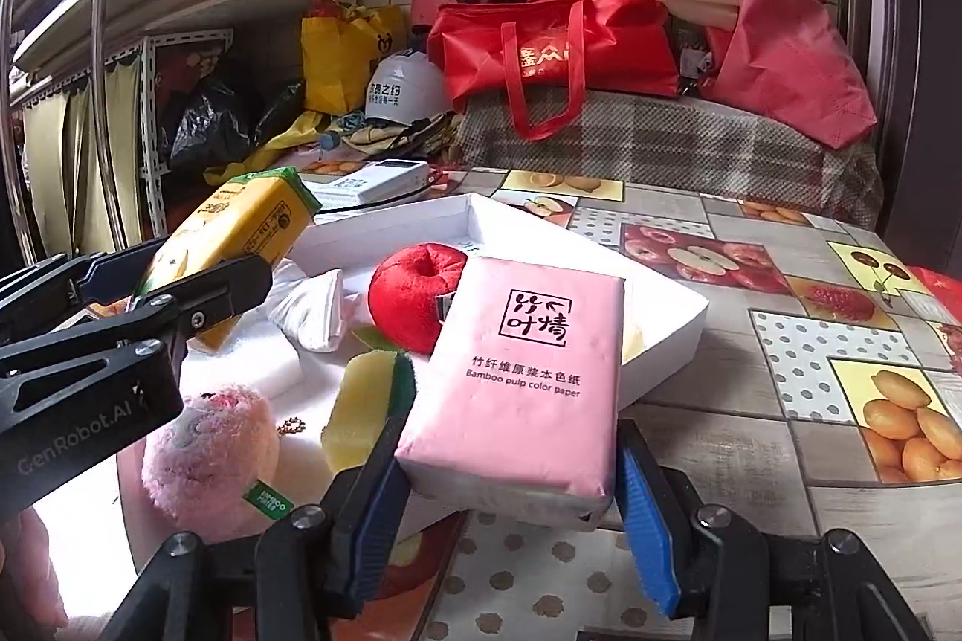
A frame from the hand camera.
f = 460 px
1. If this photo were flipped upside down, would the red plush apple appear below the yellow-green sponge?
Yes
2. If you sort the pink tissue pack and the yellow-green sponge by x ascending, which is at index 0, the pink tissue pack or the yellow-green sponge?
The yellow-green sponge
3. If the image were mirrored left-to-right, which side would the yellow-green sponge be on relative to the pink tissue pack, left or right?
Right
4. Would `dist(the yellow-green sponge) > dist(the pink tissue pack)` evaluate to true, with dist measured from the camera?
Yes
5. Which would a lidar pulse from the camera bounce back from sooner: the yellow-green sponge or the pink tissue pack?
The pink tissue pack
